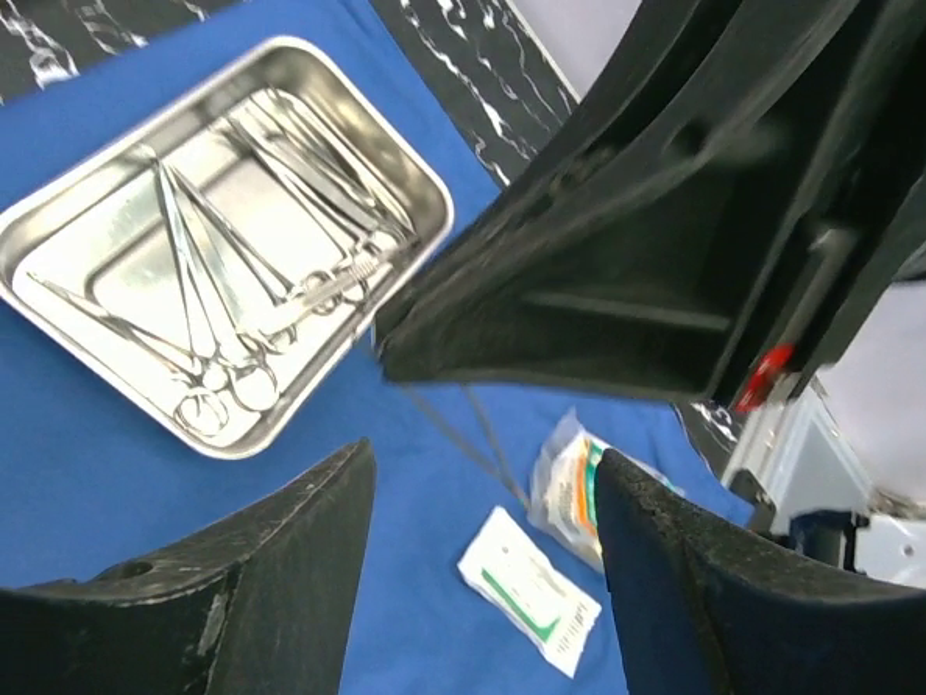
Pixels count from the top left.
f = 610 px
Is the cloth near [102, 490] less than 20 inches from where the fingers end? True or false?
True
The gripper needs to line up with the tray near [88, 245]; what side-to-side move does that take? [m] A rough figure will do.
Left 0.22 meters
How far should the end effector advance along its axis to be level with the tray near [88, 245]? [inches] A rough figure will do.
7 inches
